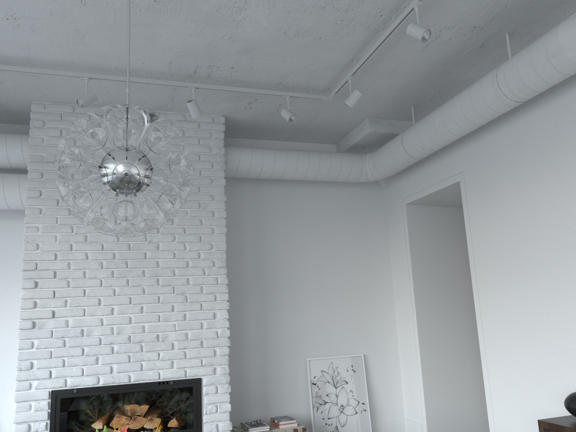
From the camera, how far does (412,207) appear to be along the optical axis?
5.41m

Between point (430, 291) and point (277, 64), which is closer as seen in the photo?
point (277, 64)

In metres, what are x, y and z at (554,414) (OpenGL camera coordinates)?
(1.86, -1.39, -3.48)

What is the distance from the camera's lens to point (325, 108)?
4723mm

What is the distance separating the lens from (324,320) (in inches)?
207

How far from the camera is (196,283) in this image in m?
4.36

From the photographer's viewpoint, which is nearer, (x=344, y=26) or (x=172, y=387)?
(x=344, y=26)

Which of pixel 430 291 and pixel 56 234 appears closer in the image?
pixel 56 234

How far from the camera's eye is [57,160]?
1920 mm

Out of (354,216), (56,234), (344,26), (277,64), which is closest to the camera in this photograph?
(344,26)

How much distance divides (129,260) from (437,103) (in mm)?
3155

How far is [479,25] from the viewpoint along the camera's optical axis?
136 inches

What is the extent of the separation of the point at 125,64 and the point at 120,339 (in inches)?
85.7

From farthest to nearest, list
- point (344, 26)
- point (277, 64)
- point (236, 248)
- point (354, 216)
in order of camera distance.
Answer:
point (354, 216), point (236, 248), point (277, 64), point (344, 26)

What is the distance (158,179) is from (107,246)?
2514 mm

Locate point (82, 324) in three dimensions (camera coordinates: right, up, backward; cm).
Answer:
(-165, -88, -402)

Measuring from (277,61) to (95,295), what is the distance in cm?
238

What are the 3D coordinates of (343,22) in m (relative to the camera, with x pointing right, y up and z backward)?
(0.37, 1.29, -3.33)

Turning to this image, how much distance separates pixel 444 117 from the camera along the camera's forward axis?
401 centimetres

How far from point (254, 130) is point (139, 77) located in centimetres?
156

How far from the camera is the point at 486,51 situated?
381 centimetres

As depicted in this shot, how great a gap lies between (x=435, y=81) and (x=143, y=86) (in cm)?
245

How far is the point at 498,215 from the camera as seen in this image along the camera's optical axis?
4027 mm
